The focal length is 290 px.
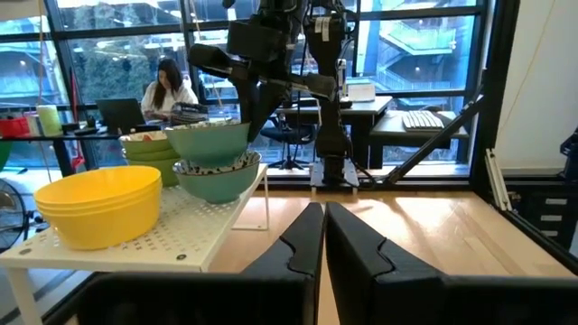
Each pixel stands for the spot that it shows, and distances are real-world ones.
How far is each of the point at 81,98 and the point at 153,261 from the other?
3790 mm

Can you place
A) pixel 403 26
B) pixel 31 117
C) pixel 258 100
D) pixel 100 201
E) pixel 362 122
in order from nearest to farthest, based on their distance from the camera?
pixel 100 201, pixel 258 100, pixel 362 122, pixel 31 117, pixel 403 26

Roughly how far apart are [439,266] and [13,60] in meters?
4.382

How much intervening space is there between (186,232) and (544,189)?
2.716 ft

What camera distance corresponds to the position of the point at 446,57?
9.646ft

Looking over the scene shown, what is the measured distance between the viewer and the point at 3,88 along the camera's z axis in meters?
3.190

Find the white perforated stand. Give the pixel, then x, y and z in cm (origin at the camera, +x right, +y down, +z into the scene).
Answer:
(172,229), at (-13.5, 7.3, 33.1)

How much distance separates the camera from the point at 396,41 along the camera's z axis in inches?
115.26

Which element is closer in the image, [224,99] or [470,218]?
[470,218]

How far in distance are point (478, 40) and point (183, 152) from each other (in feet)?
11.240

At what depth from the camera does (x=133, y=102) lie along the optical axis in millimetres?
2042

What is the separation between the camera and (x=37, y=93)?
10.524 feet

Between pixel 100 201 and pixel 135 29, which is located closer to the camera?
pixel 100 201

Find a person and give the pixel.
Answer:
(167, 86)

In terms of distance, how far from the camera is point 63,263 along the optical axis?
0.283m

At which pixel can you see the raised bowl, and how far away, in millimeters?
[209,139], 341 millimeters

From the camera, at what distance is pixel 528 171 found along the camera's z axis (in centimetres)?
78.5

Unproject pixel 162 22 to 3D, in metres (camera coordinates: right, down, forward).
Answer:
(-1.352, -1.496, 3.021)

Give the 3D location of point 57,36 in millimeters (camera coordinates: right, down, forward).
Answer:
(-2500, -1375, 3081)

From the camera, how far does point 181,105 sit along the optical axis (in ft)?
7.584
